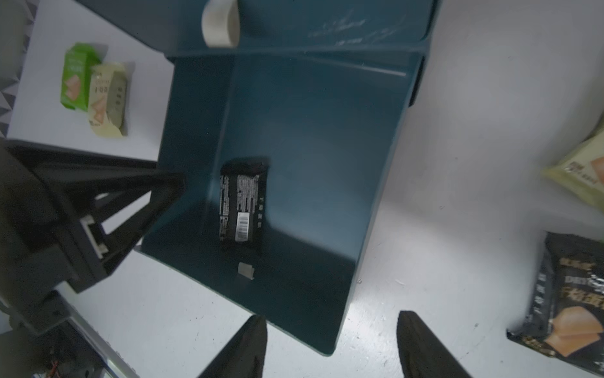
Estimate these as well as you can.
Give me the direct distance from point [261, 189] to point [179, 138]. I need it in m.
about 0.088 m
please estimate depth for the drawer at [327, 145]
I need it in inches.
about 7.9 in
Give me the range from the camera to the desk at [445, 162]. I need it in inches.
about 6.8 in
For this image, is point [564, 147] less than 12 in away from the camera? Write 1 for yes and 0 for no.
1
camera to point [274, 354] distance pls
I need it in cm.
about 21.6 cm
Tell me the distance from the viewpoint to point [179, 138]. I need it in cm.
about 20.8 cm
